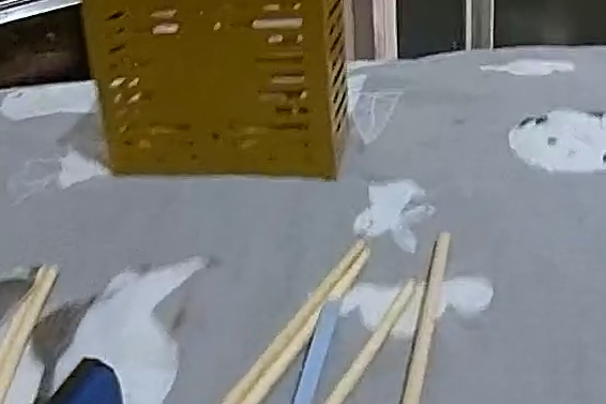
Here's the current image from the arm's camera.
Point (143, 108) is 1.6 inches above the table.
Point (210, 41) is 3.2 inches above the table.
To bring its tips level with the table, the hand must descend 3.5 inches.
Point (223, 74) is 2.4 inches above the table.
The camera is 7.1 inches above the table.
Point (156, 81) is 2.3 inches above the table.
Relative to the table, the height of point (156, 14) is 3.9 inches.
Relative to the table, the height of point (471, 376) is 0.0 inches.
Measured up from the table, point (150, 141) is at 0.7 inches.
